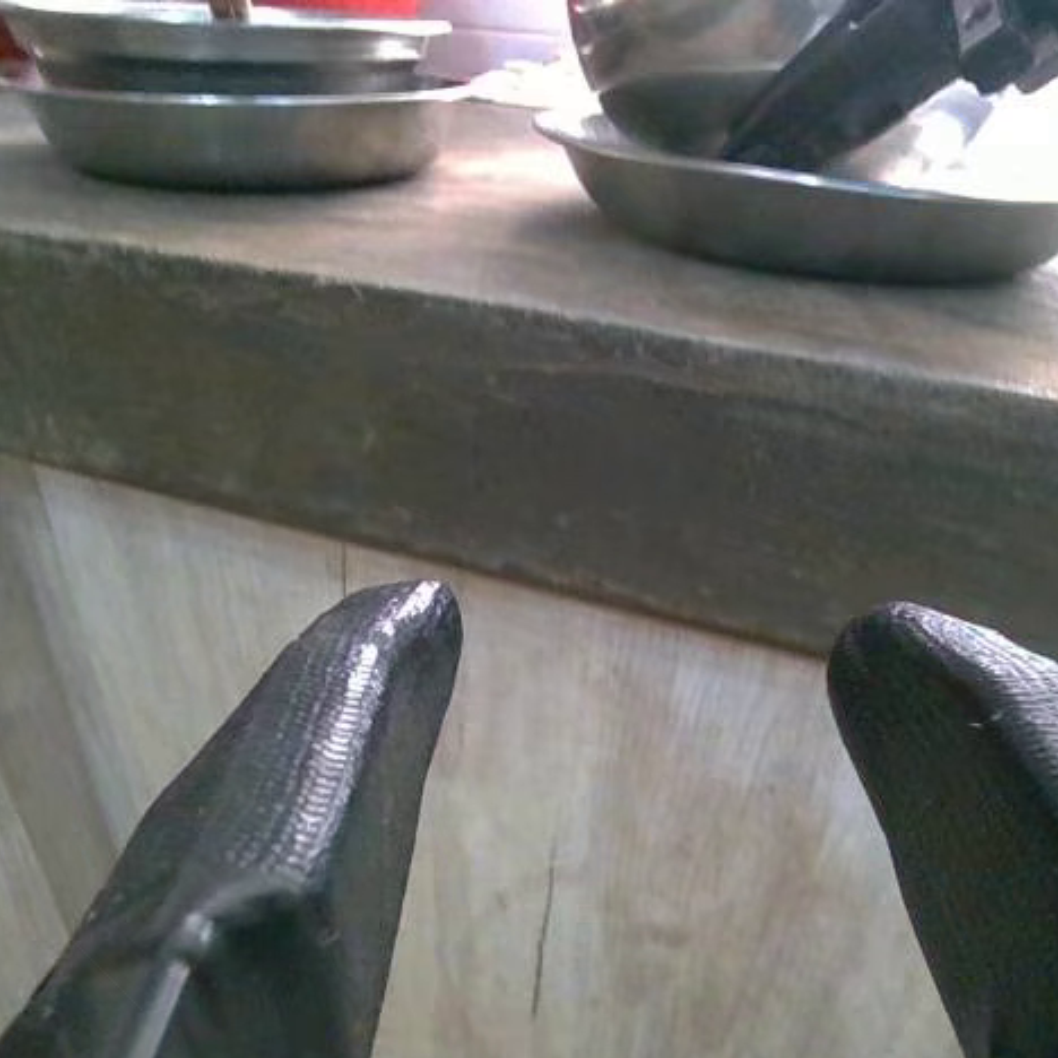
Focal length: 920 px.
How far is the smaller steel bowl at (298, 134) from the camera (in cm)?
30.8
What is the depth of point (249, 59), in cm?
28.2
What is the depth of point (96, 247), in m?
0.25
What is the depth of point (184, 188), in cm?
30.7
